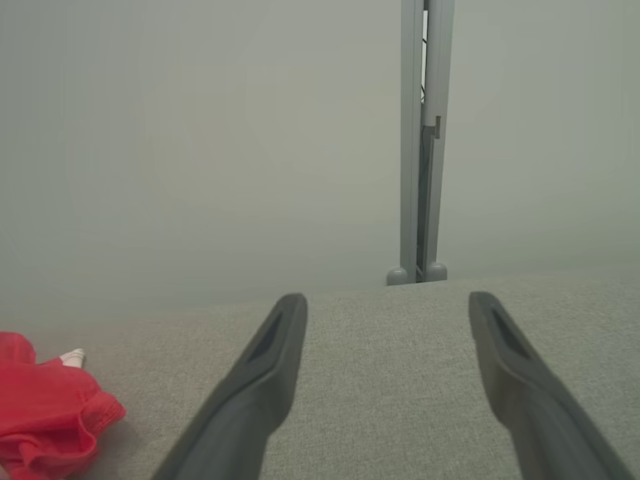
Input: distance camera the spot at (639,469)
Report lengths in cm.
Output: 19.4
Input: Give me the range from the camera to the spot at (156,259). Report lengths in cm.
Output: 73.1
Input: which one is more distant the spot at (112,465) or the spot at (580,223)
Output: spot at (580,223)
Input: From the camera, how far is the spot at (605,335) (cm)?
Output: 30.9
